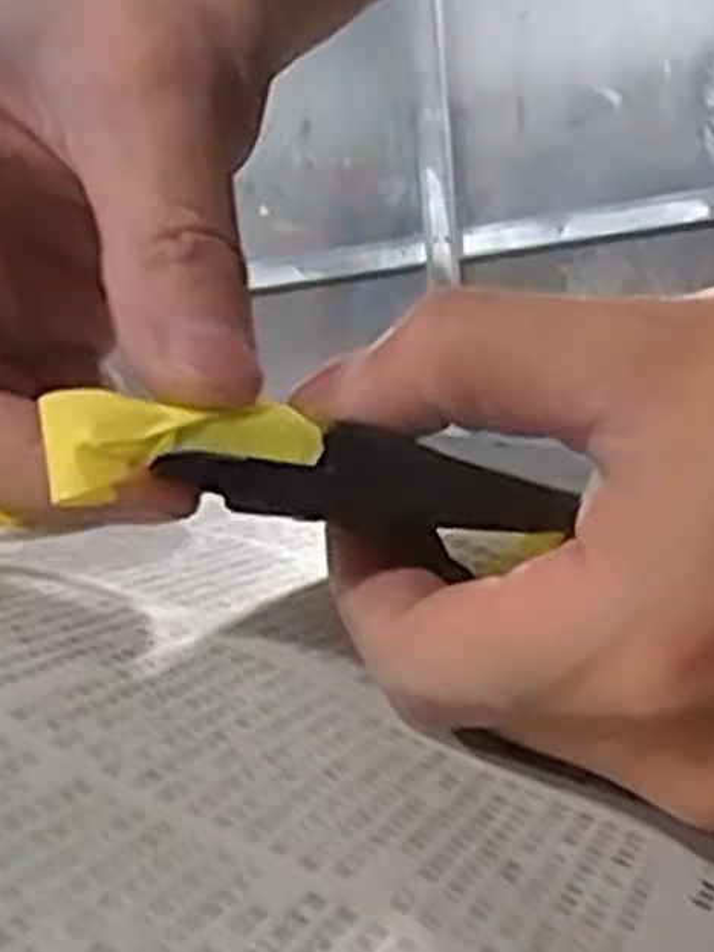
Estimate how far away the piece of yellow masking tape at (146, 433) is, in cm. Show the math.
Opposite edges: (44, 465), (322, 431)
Real span ≈ 4.1 cm
Span in pixels = √((322 - 44)² + (465 - 431)²) = 280 px
Focal length ≈ 1220 px
Depth = focal length · real span / span in pixels = 1220 · 4.1 / 280 = 17.9 cm
